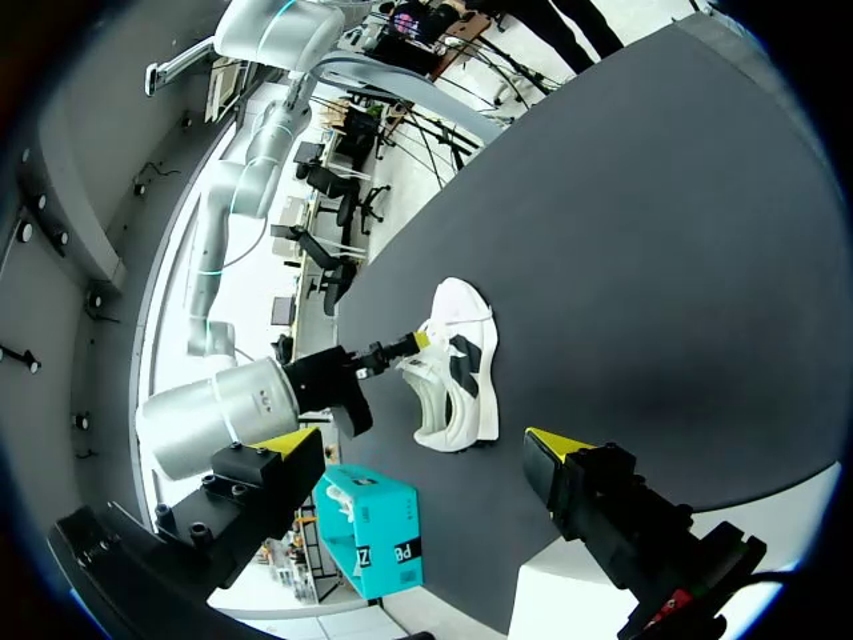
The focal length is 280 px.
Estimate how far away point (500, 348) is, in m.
0.433
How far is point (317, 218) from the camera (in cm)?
377.7
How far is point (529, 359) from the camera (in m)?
0.383
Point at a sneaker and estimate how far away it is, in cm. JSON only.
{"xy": [448, 376], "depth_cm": 40.3}
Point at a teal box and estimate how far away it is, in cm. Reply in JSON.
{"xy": [375, 547], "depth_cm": 46.3}
